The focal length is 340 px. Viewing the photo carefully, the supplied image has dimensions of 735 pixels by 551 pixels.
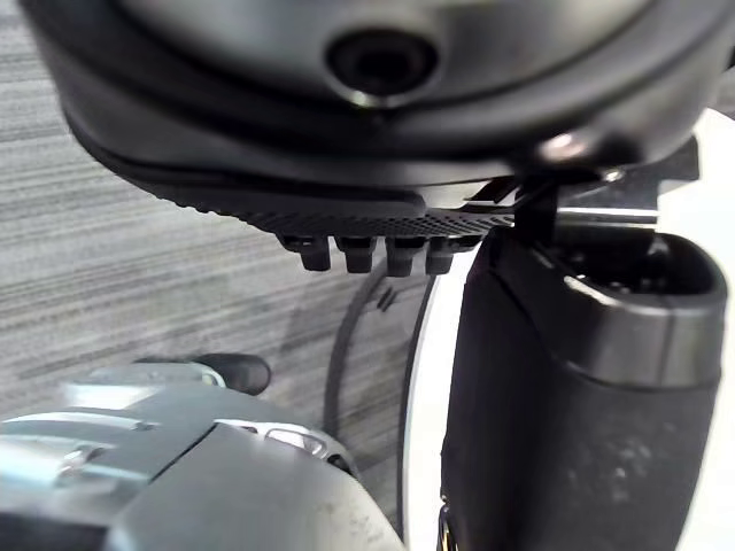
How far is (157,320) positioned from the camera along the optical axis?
21.06 inches

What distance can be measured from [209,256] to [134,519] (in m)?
0.515

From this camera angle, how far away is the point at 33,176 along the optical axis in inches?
19.83

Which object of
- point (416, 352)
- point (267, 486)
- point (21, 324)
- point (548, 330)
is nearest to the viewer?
point (548, 330)

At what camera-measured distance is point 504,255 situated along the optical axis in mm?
65

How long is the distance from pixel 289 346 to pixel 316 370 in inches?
2.46

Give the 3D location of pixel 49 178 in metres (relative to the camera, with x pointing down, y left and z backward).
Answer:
(-0.173, 0.496, -0.510)

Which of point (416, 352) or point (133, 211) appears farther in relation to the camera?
point (133, 211)

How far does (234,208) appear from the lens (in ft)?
0.218

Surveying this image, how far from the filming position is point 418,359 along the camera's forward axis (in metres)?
0.263

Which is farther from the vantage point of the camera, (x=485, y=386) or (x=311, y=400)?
(x=311, y=400)

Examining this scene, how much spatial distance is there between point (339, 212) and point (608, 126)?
4.6 centimetres

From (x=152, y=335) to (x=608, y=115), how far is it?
0.626m

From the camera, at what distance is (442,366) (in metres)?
0.267

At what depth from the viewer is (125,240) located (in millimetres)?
532

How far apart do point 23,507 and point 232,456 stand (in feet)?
0.226

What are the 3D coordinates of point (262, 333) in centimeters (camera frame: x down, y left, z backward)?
(6.6, 20.0, -57.8)

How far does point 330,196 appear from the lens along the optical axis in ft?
0.202

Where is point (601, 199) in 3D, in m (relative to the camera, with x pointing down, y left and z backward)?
(-0.013, -0.031, -0.049)

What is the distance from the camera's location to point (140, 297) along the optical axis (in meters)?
0.531

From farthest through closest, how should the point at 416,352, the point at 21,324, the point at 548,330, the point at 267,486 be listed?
the point at 21,324 → the point at 416,352 → the point at 267,486 → the point at 548,330

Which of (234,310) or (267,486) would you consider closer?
(267,486)

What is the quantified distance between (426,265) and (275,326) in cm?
49.1
